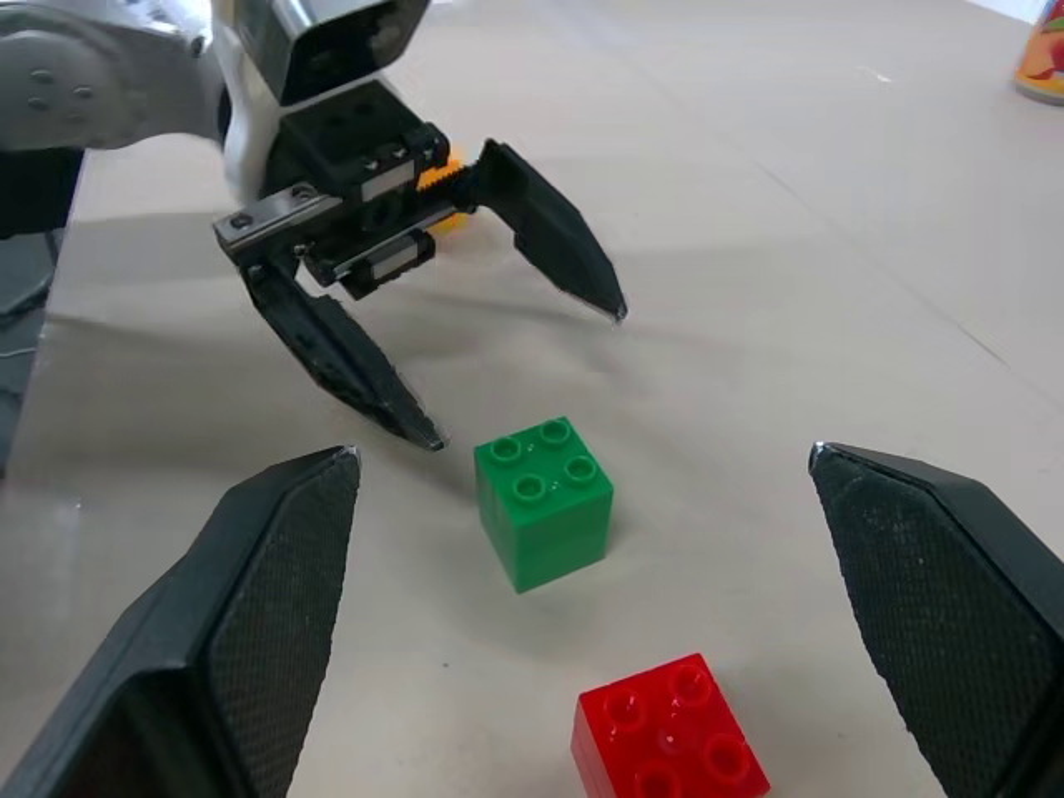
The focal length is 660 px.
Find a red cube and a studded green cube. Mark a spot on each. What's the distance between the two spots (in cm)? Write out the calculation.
Red cube: pixel (655, 735), depth ≈ 13.5 cm
Studded green cube: pixel (544, 494), depth ≈ 17.6 cm
Offset in the image plane ≈ 4.9 cm
Depth offset = 17.6 - 13.5 = 4.1 cm
Total distance = √(offset in the image plane² + depth offset²) = √(4.9² + 4.1²) = 6.4 cm
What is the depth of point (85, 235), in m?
0.329
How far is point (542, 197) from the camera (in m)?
0.219
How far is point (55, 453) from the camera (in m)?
0.234
